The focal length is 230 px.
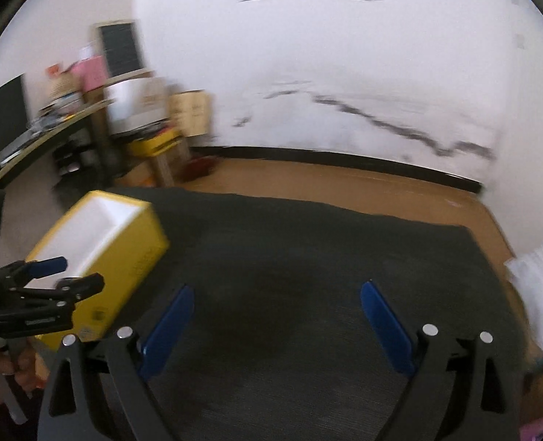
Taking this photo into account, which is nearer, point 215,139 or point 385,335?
point 385,335

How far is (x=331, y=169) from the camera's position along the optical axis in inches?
60.03

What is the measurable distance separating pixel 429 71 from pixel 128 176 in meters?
1.988

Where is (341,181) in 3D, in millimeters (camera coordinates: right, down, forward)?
(459, -261, 1400)

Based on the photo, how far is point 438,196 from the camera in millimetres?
1239

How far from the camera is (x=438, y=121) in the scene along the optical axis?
1.090m

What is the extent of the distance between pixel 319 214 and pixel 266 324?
0.260 metres

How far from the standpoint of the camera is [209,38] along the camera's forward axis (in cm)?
114.8

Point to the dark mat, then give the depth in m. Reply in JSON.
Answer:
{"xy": [314, 262], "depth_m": 0.370}

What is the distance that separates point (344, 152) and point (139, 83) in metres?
1.475

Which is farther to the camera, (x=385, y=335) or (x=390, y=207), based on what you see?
(x=390, y=207)

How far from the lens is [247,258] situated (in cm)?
38.7

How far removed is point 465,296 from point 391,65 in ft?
4.538

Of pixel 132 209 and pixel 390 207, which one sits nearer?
pixel 132 209

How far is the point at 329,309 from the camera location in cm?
30.1

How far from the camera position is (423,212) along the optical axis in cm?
111.5

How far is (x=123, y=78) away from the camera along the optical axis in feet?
3.745

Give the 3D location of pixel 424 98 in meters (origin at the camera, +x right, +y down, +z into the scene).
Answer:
(0.991, -0.810, 1.040)
